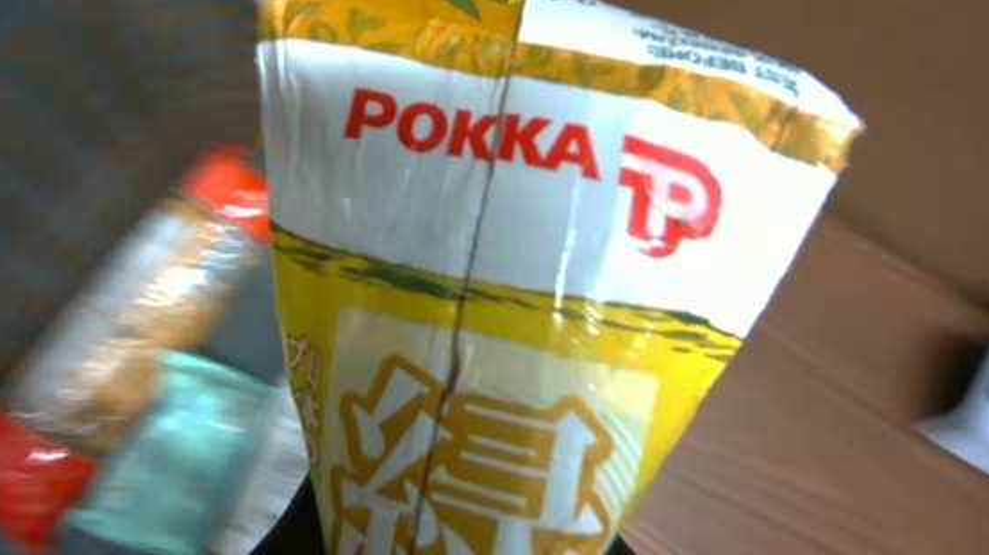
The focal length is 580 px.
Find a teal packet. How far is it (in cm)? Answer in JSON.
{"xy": [152, 509], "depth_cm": 38.3}
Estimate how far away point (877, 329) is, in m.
0.56
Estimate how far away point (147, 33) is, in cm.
35.1
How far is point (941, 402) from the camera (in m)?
0.54
